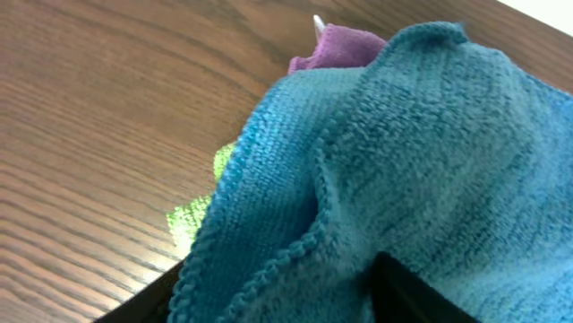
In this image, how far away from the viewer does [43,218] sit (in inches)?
7.87

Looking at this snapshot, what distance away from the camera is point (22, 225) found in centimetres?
19.9

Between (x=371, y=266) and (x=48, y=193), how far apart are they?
22.5cm

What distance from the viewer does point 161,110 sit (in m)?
0.210

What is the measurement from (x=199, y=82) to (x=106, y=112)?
0.227 feet

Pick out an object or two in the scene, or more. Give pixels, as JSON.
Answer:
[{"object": "blue cloth", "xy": [430, 153]}]

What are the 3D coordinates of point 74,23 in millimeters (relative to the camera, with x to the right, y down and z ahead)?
(-156, -100, 209)

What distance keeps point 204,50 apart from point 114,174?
0.110 meters

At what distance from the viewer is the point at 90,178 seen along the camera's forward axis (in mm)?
204

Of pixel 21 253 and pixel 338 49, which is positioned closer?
pixel 338 49

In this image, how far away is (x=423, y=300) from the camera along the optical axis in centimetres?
6.2

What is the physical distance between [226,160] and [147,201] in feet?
0.264

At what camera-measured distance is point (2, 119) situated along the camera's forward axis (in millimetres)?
202

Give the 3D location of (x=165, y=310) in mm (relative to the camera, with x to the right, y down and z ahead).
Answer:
(-28, 33, 65)

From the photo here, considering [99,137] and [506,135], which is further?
[99,137]

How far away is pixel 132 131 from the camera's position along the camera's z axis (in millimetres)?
207

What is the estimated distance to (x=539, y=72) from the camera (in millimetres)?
236
